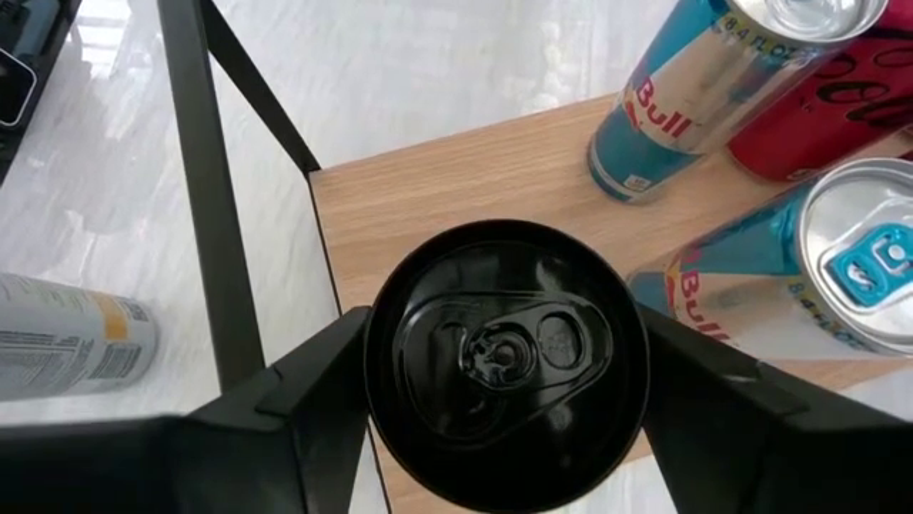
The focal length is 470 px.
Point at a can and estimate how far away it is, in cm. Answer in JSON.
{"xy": [77, 333], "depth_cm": 21.0}
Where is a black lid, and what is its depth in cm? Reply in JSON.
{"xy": [505, 357], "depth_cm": 9.0}
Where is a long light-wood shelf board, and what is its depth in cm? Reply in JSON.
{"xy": [502, 170], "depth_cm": 26.0}
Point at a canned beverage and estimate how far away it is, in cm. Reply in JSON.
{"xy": [733, 49], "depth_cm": 15.2}
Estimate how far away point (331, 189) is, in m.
0.258
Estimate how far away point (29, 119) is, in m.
0.314
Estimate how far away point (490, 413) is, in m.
0.089
